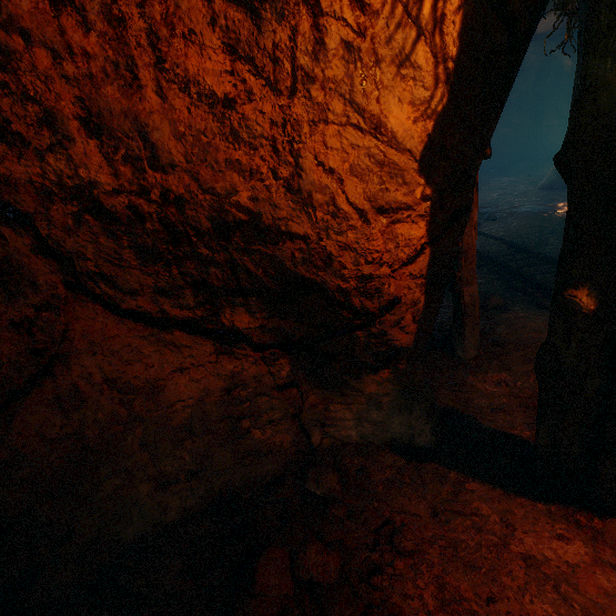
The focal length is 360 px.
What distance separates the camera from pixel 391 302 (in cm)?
229

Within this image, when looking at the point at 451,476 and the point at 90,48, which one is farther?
the point at 451,476

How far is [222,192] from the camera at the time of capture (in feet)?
5.95

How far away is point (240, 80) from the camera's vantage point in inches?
63.7

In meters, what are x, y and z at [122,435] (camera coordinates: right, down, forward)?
(-1.22, 0.84, 2.34)

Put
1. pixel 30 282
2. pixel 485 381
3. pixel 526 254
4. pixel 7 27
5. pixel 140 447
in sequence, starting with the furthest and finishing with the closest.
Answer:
pixel 526 254, pixel 485 381, pixel 140 447, pixel 30 282, pixel 7 27

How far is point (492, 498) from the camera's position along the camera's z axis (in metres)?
2.59

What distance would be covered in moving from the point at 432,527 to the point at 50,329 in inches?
106

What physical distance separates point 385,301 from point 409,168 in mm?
794

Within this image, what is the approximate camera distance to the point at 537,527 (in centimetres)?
232

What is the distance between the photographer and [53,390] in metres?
2.12

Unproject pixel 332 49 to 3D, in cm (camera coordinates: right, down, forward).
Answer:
(11, -117, 158)

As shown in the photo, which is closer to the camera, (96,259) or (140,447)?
(96,259)

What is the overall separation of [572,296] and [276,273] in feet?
5.22

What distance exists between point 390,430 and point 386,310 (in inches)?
52.2

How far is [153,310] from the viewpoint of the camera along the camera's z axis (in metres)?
2.17

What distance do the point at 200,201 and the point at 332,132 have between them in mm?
755

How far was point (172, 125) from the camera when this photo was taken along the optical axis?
165 cm

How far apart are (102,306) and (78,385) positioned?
529mm

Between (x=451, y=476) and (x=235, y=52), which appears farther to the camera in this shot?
(x=451, y=476)

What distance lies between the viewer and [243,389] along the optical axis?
8.46ft

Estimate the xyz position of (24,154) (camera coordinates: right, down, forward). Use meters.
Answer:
(-1.33, -0.72, 1.61)

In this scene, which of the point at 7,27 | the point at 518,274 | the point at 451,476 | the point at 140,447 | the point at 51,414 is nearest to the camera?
the point at 7,27
